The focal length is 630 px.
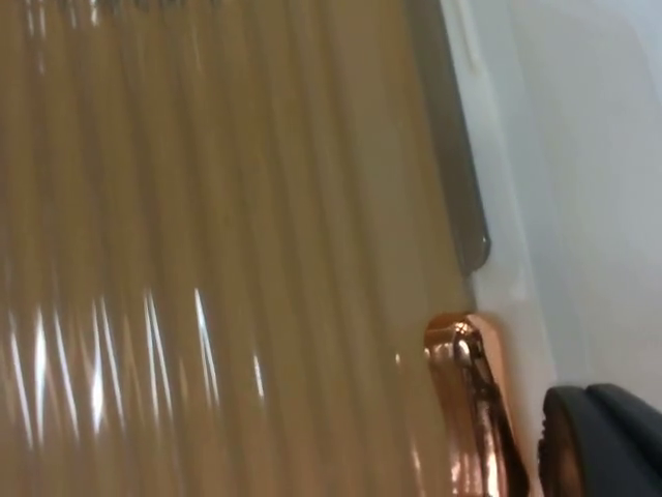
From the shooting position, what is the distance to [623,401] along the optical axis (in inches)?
4.37

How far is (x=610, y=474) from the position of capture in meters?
0.09

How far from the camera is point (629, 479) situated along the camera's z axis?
91mm

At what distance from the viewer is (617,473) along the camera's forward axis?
92mm

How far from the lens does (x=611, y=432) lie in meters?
0.10

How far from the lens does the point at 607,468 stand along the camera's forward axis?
0.303 feet
